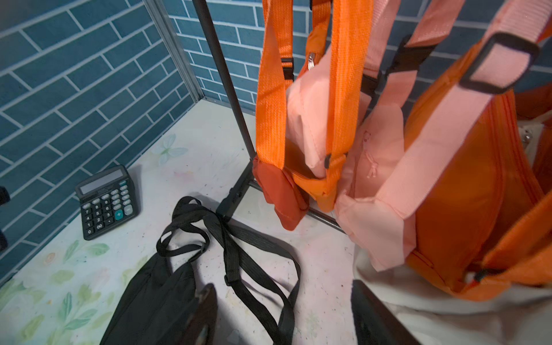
Q: In a left-right mirrored copy of the photo, which side of the buckle at pixel <409, 58> is the black strap at pixel <188, 213> on, right or left?
A: Right
Q: If pixel rows were numbered from the bottom of the photo upward, which of the black strap at pixel <188, 213> or the buckle at pixel <409, 58> would sit on a lower-numbered row?
A: The black strap
Q: If this shot were printed on clear film and looked at from the front, would the black strap at pixel <188, 213> appear on the left or right of the buckle at pixel <409, 58>?
A: Left
Q: If the image were displayed upside down on a monitor, which of the black strap at pixel <188, 213> or the buckle at pixel <409, 58> would a viewer see further down the screen?
A: The buckle
